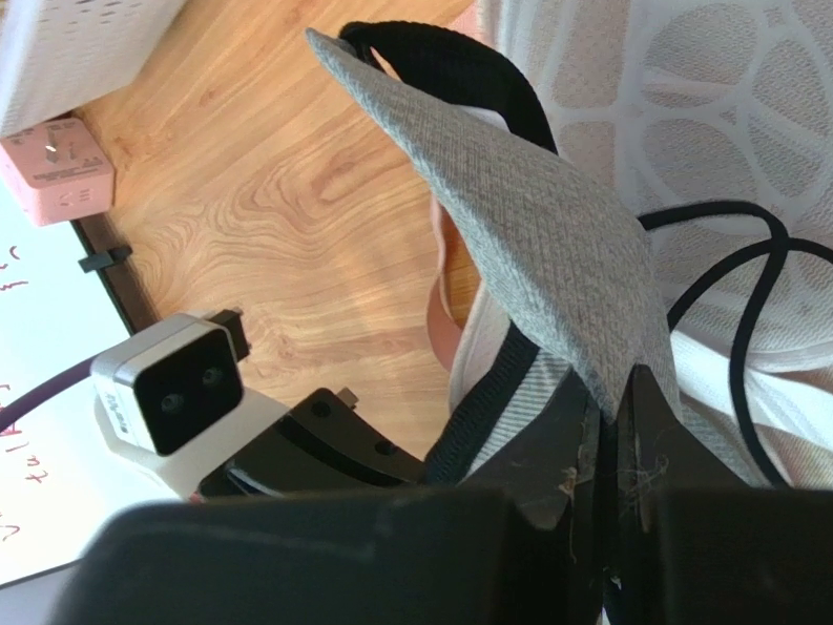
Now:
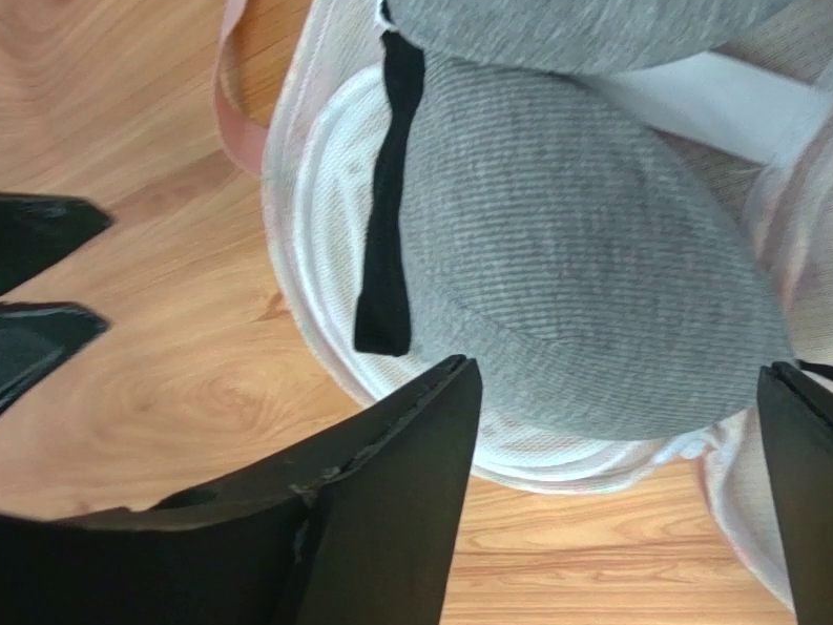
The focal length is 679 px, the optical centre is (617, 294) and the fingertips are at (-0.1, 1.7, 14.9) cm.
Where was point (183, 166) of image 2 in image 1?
[404, 327]
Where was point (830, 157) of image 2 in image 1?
out of view
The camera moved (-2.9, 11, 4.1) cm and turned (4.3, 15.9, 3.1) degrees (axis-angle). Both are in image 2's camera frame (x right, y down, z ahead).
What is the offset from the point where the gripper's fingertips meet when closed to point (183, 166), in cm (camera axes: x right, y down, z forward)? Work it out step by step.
Match in image 1: (404, 327)
Lens distortion: small
With the camera's turn undone = (404, 327) rotated by (-4.3, -15.9, -3.1) degrees = (172, 406)
Disparity in y = 406 - 166 = 240 px
Pixels from centre = 406 - 294 = 112 px
Depth = (focal length × move down - pixels from centre × move ahead) / disparity = (679 × 11 - 112 × 4.1) / 240 = (7469 - 459.2) / 240 = 7009.8 / 240 = 29.2 cm
Right of the camera ≈ -18.9 cm
Down from the camera ≈ -5.6 cm
From the fingertips = (right, down, depth) - fingertips = (-18.9, -5.6, 29.2) - (-0.1, 1.7, 14.9) = (-18.8, -7.3, 14.3) cm
If I closed now, would that point be between the fingertips? no
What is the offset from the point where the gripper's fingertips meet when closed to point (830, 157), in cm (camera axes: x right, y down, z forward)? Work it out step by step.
Match in image 1: out of view, so can't triangulate
Depth ≈ 19.6 cm
Right of the camera = (x - centre x) × depth / focal length = (830 - 617) × 19.6 / 679 = 6.1 cm
Down from the camera = (y - centre y) × depth / focal length = (157 - 294) × 19.6 / 679 = -4.0 cm
From the fingertips = (right, down, depth) - fingertips = (6.1, -4.0, 19.6) - (-0.1, 1.7, 14.9) = (6.2, -5.7, 4.7) cm
If I closed now, would that point be between the fingertips? no
